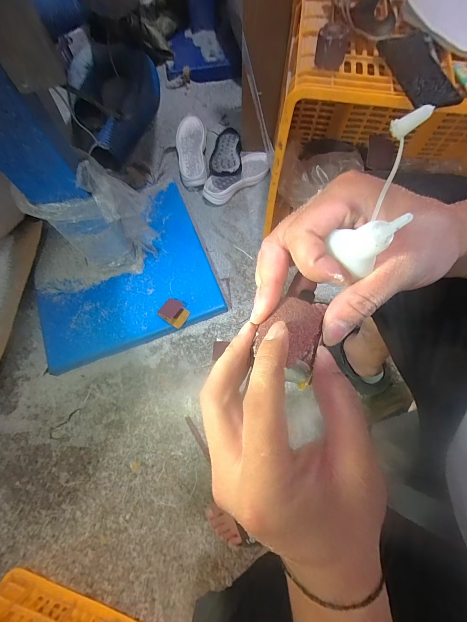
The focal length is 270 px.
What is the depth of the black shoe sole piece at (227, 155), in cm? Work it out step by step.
Opposite edges: (226, 127), (226, 176)
Physical span ~ 16.6 cm
Span in pixels = 176 - 127 = 49 px
Depth = focal length * physical span / span in pixels = 270 * 16.6 / 49 = 91.5 cm
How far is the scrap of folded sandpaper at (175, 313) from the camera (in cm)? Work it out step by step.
Opposite edges: (163, 304), (186, 322)
Physical span ~ 7.9 cm
Span in pixels = sqrt((186 - 163)**2 + (322 - 304)**2) = 29 px
Depth = focal length * physical span / span in pixels = 270 * 7.9 / 29 = 73.6 cm
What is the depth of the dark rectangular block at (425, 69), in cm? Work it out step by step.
Opposite edges: (396, 37), (440, 108)
Physical span ~ 13.5 cm
Span in pixels = sqrt((440 - 396)**2 + (108 - 37)**2) = 84 px
Depth = focal length * physical span / span in pixels = 270 * 13.5 / 84 = 43.4 cm
